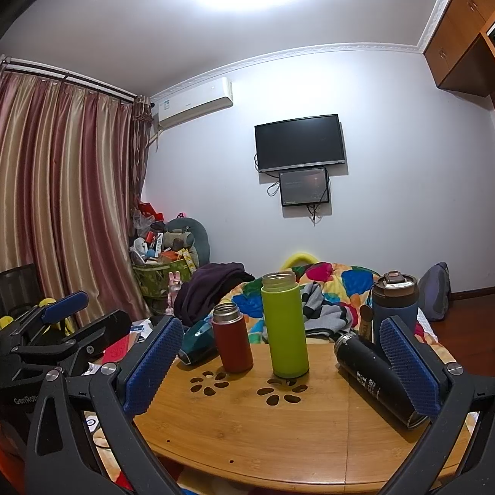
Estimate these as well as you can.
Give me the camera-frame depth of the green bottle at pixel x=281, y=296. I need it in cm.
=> I'd say 34.5 cm.
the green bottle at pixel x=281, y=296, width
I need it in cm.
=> I'd say 5.9 cm.
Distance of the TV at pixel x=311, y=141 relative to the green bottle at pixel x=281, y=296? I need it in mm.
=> Roughly 1768 mm.
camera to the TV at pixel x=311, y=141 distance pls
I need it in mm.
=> Roughly 1790 mm.
